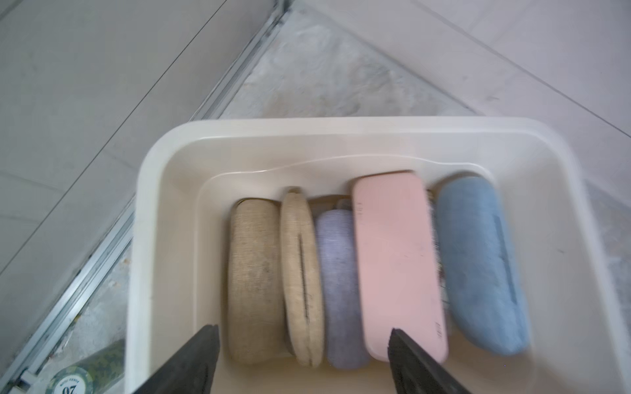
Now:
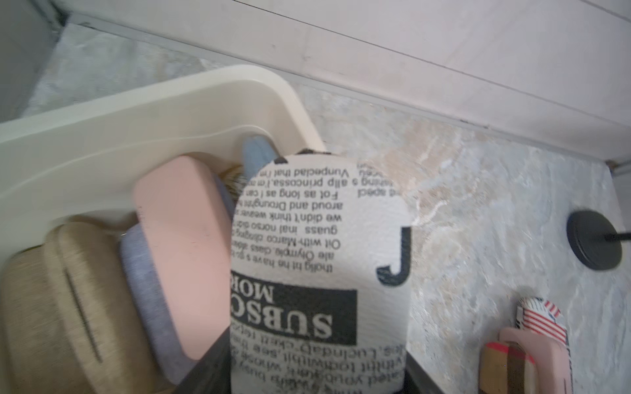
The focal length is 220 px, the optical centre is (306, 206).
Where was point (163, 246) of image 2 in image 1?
[372, 246]
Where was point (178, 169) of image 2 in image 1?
[406, 185]
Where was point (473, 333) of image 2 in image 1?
out of view
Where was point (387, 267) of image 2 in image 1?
out of view
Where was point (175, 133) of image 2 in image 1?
[425, 154]
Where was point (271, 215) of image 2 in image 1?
moved
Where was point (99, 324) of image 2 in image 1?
[313, 291]
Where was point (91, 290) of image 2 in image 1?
[313, 260]
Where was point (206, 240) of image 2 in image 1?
[418, 258]
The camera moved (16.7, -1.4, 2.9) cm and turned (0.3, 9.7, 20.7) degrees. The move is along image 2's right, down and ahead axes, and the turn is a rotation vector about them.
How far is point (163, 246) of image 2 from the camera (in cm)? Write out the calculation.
Same point in image 1: (372, 246)
Lens distortion: small
Corrected for the turn = (372, 246) rotated by (-0.3, -9.7, -20.7) degrees = (343, 227)
Shift in x = 343 − 163 = 180 px
Pixels from centre = 343 − 306 = 37 px
Depth = (focal length × move right − pixels from centre × move ahead) ÷ shift = (220 × 16.7 − 37 × 2.9) ÷ 180 = (3674 − 107.3) ÷ 180 = 3566.7 ÷ 180 = 19.8 cm
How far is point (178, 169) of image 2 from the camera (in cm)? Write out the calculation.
Same point in image 1: (406, 185)
Lens distortion: small
Corrected for the turn = (406, 185) rotated by (-0.3, -9.7, -20.7) degrees = (352, 162)
Shift in x = 352 − 178 = 174 px
Pixels from centre = 352 − 306 = 46 px
Depth = (focal length × move right − pixels from centre × move ahead) ÷ shift = (220 × 16.7 − 46 × 2.9) ÷ 174 = (3674 − 133.4) ÷ 174 = 3540.6 ÷ 174 = 20.3 cm
